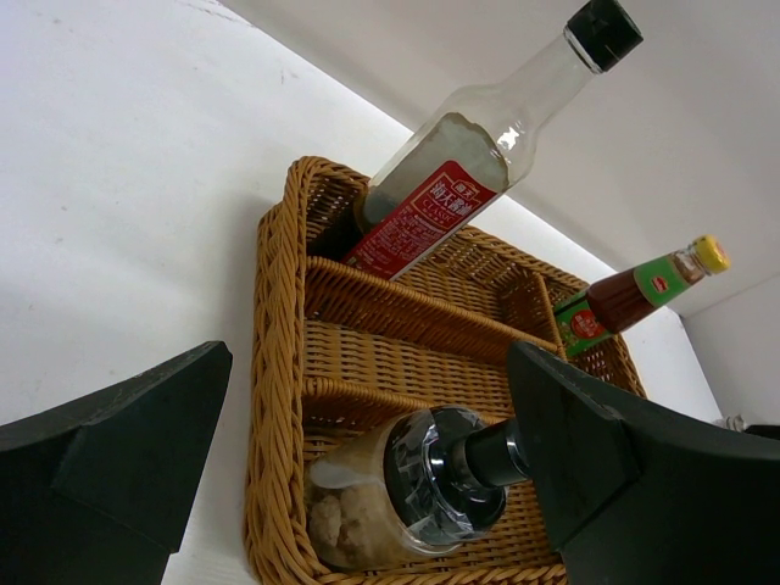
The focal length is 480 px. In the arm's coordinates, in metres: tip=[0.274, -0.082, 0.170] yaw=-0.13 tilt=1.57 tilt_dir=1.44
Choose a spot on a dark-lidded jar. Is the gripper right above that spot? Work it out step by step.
Dark-lidded jar: pixel (414, 489)
Going straight down, the gripper lands at: (194, 488)
Error right in the picture ≈ 0.058 m
Error up in the picture ≈ -0.019 m
Picture right, in the arm's axes = (cos(yaw), sin(yaw)) = (cos(-0.13), sin(-0.13)) = (0.992, -0.130)
Picture up, in the arm's axes = (-sin(yaw), cos(yaw)) = (0.130, 0.992)
Move = error right * picture right + error up * picture up = 0.058 * (0.992, -0.130) + (-0.019) * (0.130, 0.992) = (0.055, -0.026) m
Goal = tip + move = (0.274, -0.082) + (0.055, -0.026) = (0.329, -0.108) m
Distance to move = sqrt(0.055^2 + (-0.026)^2) = 0.061 m
Lined up (within 0.02 m)? 0.061 >= 0.02, so no
